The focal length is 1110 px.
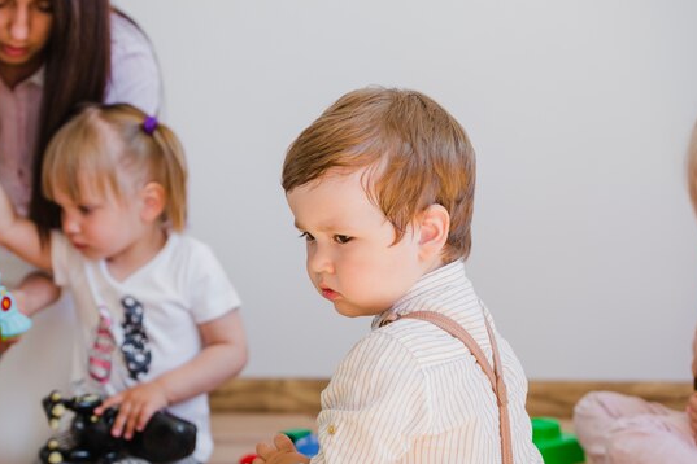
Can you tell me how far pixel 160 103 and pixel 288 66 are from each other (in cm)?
27

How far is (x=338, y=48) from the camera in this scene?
1865 mm

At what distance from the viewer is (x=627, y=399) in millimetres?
1630

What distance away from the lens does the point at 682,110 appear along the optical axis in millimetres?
1851

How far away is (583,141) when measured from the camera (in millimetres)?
1869

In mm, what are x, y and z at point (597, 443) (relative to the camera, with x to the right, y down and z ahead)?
(361, 307, 1602)

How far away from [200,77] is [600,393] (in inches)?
33.5

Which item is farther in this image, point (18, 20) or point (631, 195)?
point (631, 195)

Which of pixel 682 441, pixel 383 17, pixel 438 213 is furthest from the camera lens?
pixel 383 17

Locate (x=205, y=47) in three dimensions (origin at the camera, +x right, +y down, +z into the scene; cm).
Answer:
(-25, -32, 190)

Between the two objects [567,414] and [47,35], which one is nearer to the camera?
[47,35]

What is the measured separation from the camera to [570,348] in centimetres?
194

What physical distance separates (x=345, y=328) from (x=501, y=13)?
0.60 meters

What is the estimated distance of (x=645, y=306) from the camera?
6.28 feet

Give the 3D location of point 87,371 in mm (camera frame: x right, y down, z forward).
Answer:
(-371, 198, 1563)

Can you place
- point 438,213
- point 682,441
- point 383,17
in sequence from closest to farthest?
point 438,213
point 682,441
point 383,17

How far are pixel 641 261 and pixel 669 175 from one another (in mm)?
153

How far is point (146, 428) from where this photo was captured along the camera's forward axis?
1.45 m

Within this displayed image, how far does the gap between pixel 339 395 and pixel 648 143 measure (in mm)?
1048

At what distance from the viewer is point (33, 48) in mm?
1588

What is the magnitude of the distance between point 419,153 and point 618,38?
36.3 inches

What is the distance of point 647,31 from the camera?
1830mm
